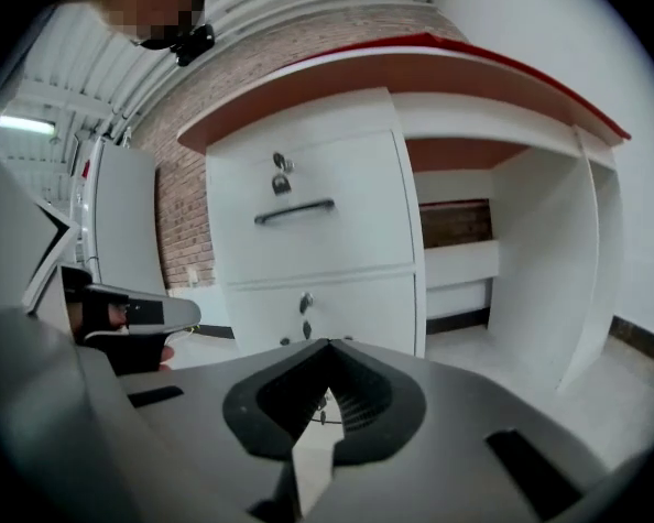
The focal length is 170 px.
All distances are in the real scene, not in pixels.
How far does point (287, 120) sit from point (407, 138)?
0.18m

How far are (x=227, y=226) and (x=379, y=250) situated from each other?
0.24m

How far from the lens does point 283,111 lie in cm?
20.0

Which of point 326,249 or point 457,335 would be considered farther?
point 457,335

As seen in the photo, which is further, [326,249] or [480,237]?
[480,237]

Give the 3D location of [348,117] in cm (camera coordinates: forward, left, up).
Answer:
(18.6, -2.9, 20.0)

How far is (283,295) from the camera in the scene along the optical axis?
24.3cm

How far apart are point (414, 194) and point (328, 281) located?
0.16m

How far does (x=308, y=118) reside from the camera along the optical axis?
0.20m

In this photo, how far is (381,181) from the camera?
0.19 m

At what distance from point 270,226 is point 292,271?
0.07 meters

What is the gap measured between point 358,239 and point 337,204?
0.05 metres

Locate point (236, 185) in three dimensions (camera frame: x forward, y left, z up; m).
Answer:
(0.232, 0.145, 0.121)

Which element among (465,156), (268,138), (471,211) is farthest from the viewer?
(471,211)

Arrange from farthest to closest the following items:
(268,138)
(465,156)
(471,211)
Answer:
1. (471,211)
2. (465,156)
3. (268,138)

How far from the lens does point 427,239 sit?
0.71 meters

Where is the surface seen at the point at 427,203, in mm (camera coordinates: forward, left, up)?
(667, -460, 268)

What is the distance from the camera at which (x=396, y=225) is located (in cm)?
19.8

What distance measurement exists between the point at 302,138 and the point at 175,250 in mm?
1425

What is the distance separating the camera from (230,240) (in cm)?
24.8

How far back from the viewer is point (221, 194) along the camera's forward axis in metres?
0.24

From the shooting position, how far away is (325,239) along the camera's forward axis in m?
0.22
